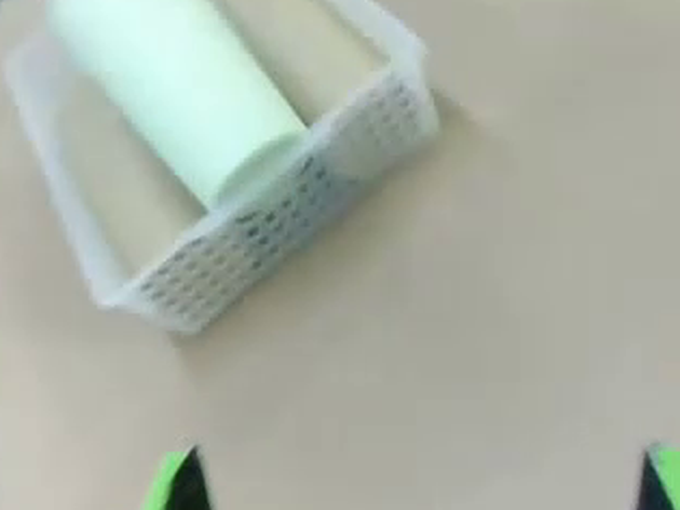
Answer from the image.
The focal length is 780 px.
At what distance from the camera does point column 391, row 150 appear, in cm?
Depth: 42.9cm.
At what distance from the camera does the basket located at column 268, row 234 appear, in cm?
Depth: 41.8cm.
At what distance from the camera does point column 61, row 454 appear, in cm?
Depth: 45.4cm.
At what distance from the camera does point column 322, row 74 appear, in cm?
Depth: 40.7cm.
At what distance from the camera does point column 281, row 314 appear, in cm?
Depth: 42.8cm.
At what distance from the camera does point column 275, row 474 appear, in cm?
Depth: 37.6cm.
